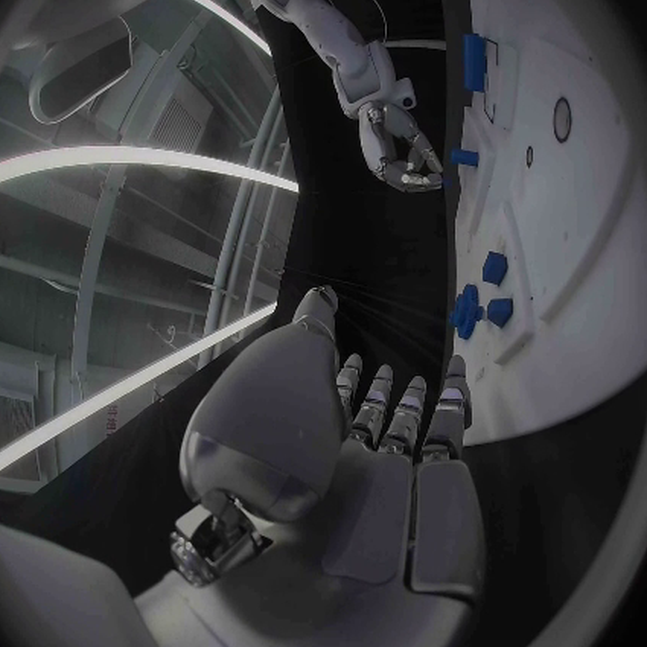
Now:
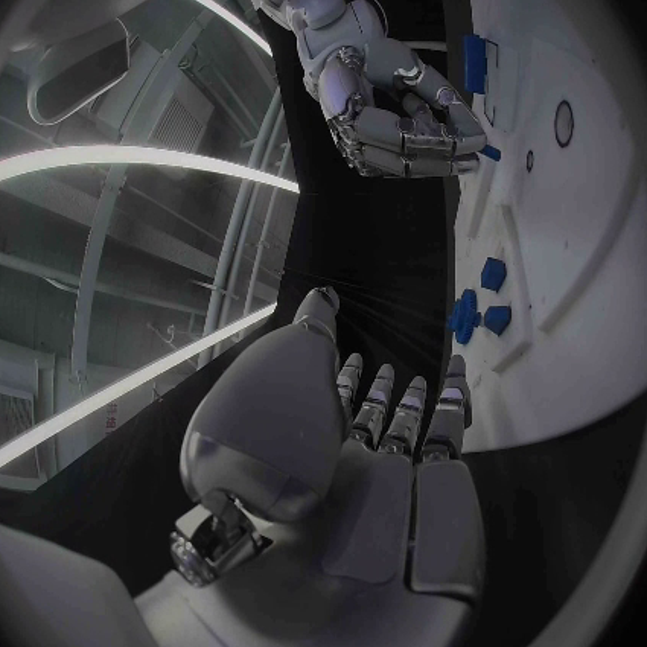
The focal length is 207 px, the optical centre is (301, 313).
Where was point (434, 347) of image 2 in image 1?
[435, 346]
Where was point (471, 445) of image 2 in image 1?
[472, 439]
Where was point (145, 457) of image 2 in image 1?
[146, 457]
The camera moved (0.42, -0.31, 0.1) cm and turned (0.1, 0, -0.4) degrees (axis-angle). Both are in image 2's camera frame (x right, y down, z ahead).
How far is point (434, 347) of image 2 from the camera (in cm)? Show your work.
Match in image 1: (435, 346)
Lens distortion: too large to triangulate
Depth by eye ~ 92.2 cm
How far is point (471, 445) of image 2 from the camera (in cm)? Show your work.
Match in image 1: (472, 439)
Lens distortion: too large to triangulate
Depth by eye ~ 12.8 cm
